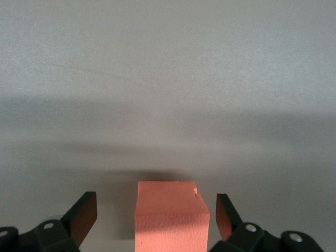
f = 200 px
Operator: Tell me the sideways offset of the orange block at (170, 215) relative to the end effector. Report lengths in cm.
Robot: right by 1 cm
